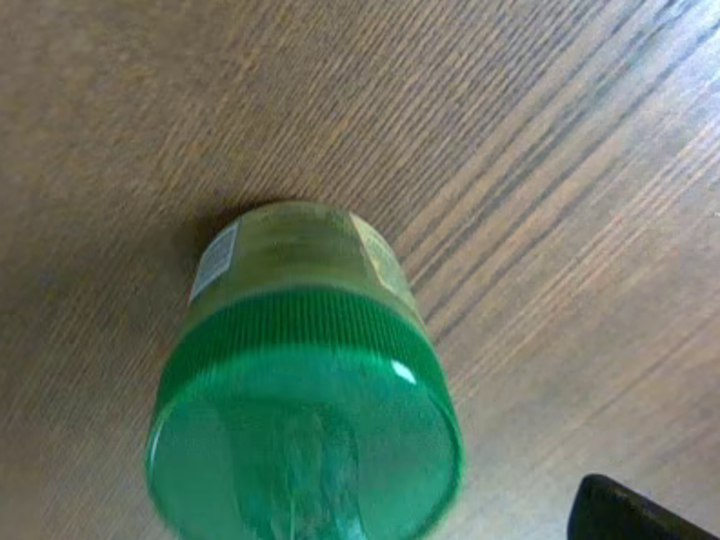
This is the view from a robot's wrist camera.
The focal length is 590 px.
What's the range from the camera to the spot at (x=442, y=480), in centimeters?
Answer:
roughly 11.7 centimeters
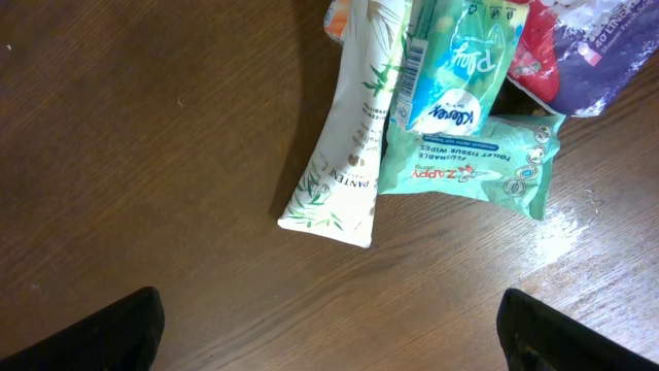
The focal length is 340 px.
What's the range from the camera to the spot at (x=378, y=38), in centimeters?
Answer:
roughly 18.5 centimeters
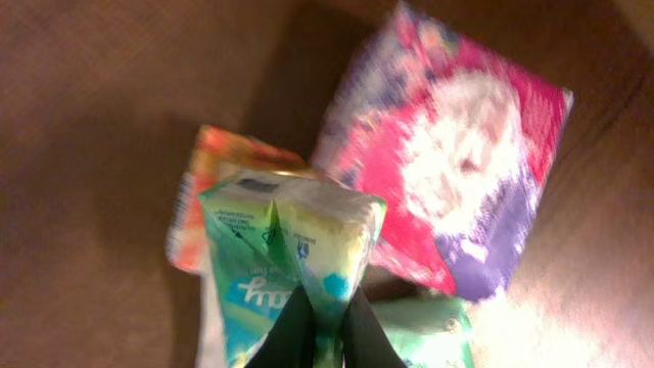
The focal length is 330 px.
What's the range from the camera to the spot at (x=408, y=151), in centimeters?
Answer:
roughly 15.8 centimeters
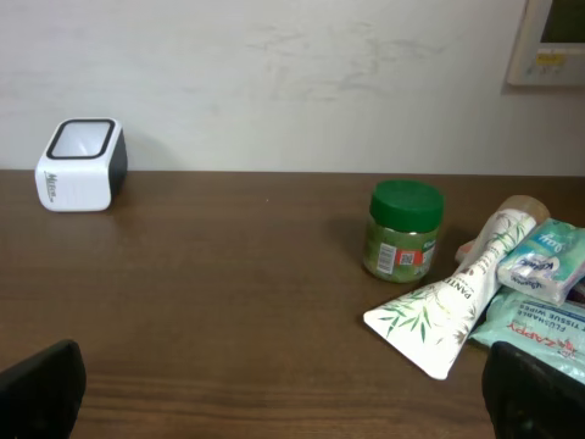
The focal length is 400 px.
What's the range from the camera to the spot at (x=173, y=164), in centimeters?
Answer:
roughly 62.2 centimeters
